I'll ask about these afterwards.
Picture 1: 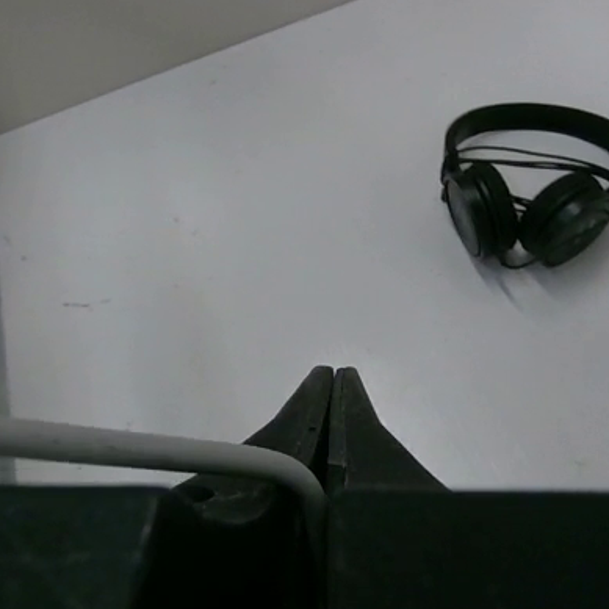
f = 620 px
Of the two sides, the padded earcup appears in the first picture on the right.
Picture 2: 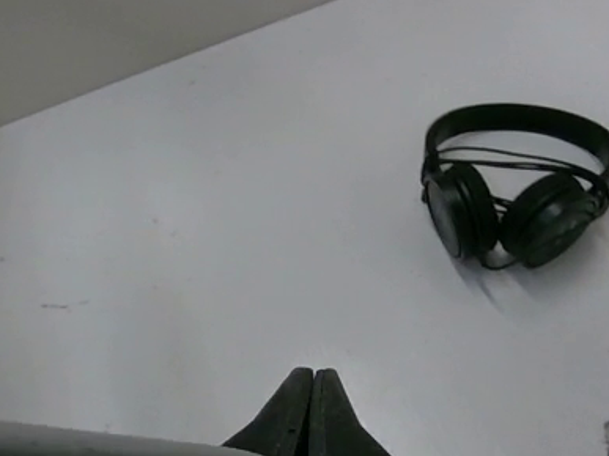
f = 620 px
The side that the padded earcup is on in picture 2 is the right.
